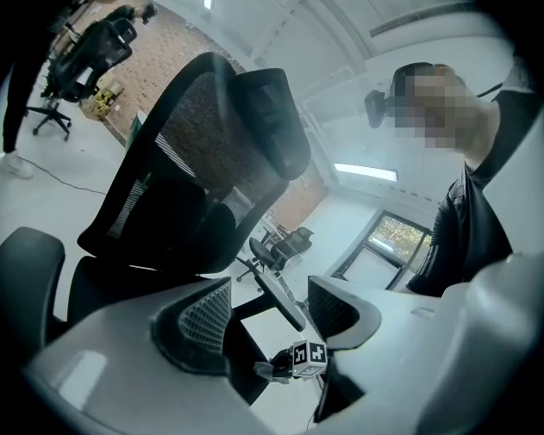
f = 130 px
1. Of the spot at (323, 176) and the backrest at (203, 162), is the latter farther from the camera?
no
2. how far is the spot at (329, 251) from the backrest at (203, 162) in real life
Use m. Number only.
2.68
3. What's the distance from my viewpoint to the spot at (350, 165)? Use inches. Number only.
82
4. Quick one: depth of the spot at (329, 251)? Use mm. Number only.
2455
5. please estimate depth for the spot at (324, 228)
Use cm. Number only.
285
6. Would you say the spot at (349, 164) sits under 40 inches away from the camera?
no
